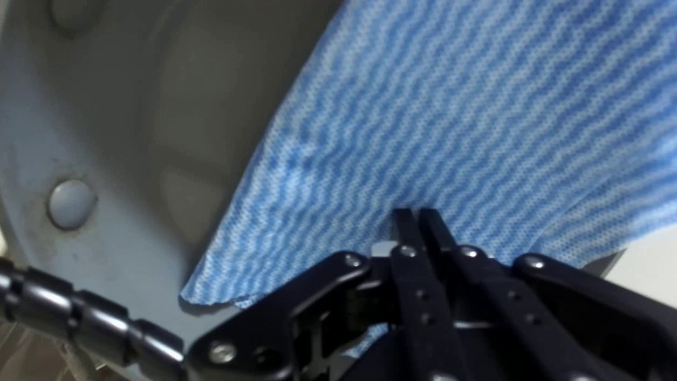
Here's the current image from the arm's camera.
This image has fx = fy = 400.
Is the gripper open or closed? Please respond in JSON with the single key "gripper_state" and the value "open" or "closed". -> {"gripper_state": "closed"}
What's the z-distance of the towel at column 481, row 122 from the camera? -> Roughly 14.0 cm.
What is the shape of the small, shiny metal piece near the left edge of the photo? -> It is round.
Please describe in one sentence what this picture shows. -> The picture shows a black robotic gripper at a blue and white cloth with a wavy striped pattern, which lies over a grey metal pan.
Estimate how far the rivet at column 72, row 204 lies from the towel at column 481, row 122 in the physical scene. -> My estimate is 13.6 cm.
